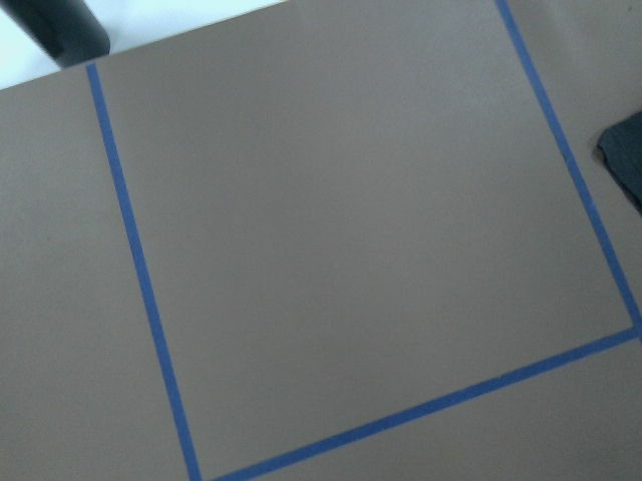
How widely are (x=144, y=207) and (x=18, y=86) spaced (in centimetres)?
18.2

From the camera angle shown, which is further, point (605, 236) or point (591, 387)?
point (605, 236)

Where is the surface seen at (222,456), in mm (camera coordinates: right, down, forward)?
(-82, 176, 384)

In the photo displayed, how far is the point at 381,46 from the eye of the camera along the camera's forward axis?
475 mm

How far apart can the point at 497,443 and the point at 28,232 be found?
1.475 ft

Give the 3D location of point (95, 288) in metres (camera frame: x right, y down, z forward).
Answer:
(-0.199, 0.040, 0.412)

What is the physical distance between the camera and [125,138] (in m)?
0.45

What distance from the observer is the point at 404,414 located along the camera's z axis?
1.283ft

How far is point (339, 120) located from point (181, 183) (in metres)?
0.16

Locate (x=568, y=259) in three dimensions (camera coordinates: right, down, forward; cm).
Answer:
(22.5, 1.4, 42.5)

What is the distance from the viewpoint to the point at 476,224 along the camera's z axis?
1.419ft

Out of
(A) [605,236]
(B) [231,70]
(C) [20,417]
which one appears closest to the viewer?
(C) [20,417]

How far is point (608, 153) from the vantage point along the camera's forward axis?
43.9 centimetres

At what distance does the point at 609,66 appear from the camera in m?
0.47

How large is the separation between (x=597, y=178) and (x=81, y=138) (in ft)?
1.61

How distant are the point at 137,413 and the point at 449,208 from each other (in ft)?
1.08

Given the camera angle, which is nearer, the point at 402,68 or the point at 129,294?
the point at 129,294

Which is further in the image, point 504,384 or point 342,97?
point 342,97

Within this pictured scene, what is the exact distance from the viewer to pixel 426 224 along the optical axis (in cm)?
43.3

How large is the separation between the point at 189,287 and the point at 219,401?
0.336 feet

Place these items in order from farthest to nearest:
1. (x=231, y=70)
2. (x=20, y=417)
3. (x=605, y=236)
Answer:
(x=231, y=70)
(x=605, y=236)
(x=20, y=417)

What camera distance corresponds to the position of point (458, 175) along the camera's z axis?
1.458 ft

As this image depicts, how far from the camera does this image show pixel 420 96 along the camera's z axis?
0.46 metres
